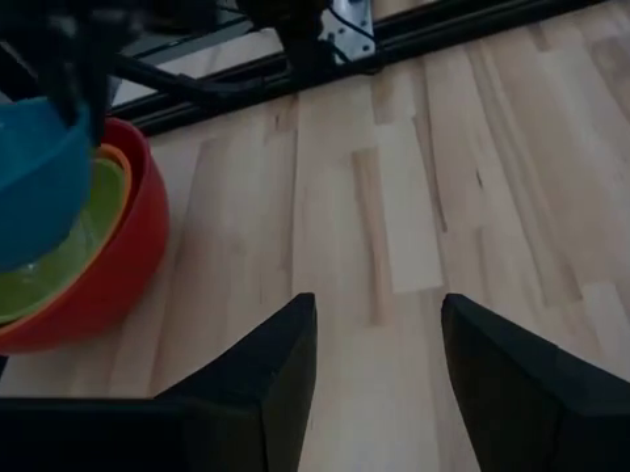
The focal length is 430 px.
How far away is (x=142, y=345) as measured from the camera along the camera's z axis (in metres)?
0.42

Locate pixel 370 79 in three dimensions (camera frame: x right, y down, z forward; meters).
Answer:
(0.069, -0.192, 0.521)

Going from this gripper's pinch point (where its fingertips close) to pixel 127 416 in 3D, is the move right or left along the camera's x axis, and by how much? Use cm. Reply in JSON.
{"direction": "left", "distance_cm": 3.1}

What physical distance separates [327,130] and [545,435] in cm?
46.2

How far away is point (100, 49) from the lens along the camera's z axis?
0.877 ft

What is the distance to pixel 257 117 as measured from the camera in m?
0.56

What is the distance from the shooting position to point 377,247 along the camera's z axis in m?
0.39

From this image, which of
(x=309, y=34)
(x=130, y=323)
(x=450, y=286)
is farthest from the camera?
(x=309, y=34)

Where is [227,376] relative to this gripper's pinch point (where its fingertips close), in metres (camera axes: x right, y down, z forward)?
(-0.029, 0.002, -0.044)

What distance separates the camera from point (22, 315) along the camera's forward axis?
1.132ft

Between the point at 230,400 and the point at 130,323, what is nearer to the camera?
the point at 230,400

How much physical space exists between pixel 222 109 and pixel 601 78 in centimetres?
44.1

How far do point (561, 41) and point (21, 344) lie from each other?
0.58 metres

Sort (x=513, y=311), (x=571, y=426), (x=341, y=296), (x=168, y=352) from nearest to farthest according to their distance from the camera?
1. (x=571, y=426)
2. (x=513, y=311)
3. (x=341, y=296)
4. (x=168, y=352)

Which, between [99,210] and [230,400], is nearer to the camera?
[230,400]

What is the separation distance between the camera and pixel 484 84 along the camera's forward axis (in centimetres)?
44.9

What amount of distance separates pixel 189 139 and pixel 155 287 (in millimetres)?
225

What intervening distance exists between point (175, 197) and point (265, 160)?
121 millimetres

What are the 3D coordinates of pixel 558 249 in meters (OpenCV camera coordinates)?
(0.191, 0.011, 0.326)

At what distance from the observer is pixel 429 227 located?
378 millimetres

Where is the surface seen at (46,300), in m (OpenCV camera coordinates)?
(-0.203, 0.049, 0.331)

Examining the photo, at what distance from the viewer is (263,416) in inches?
2.39

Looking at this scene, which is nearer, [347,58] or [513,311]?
[513,311]

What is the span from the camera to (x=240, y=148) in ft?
1.75

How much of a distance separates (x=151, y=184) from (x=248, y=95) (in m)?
0.24

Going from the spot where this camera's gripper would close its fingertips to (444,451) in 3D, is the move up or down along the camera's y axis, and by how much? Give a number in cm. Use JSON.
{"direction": "down", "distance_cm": 12.6}

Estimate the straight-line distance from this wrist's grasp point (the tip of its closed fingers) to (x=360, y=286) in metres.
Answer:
0.27
